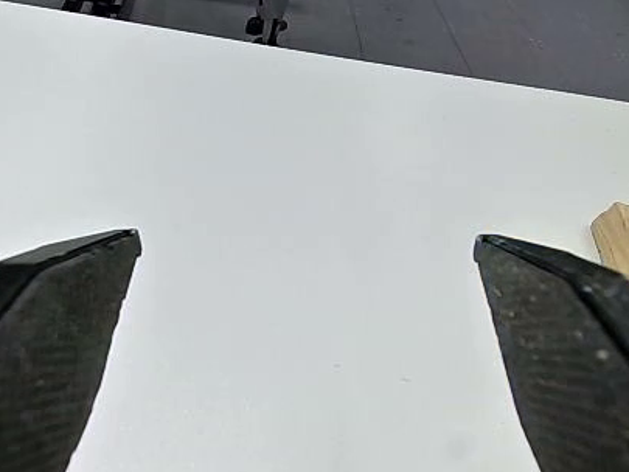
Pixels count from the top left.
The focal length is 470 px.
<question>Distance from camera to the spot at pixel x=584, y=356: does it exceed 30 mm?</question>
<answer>Yes</answer>
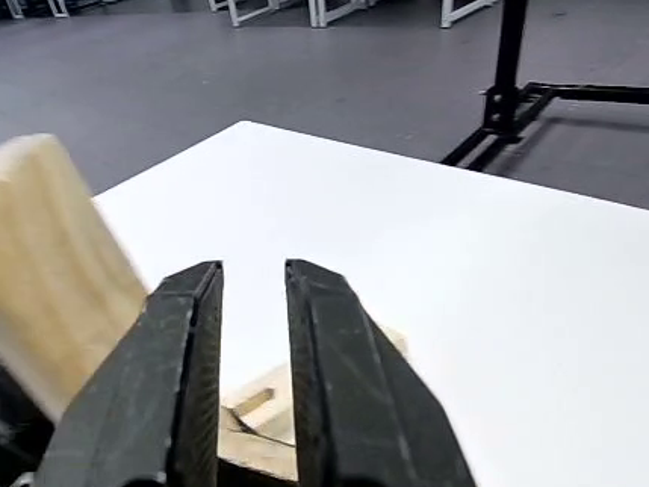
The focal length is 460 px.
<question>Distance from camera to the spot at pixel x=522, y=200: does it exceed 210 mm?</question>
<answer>Yes</answer>
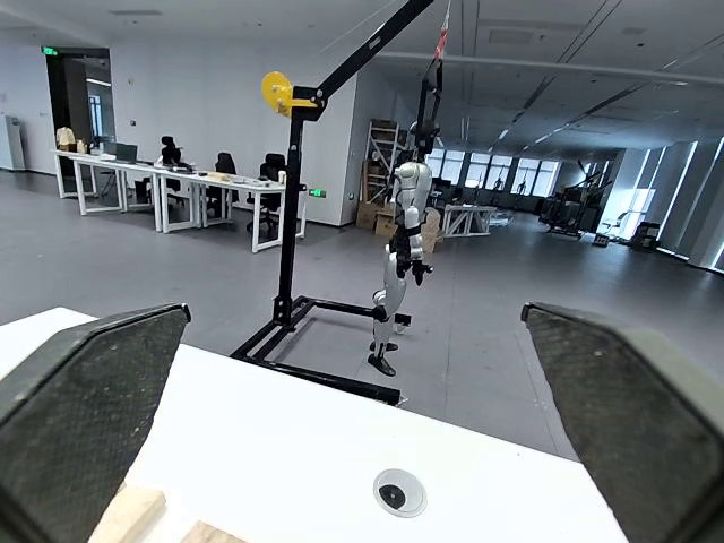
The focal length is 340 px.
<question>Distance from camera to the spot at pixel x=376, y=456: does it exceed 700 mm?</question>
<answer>No</answer>
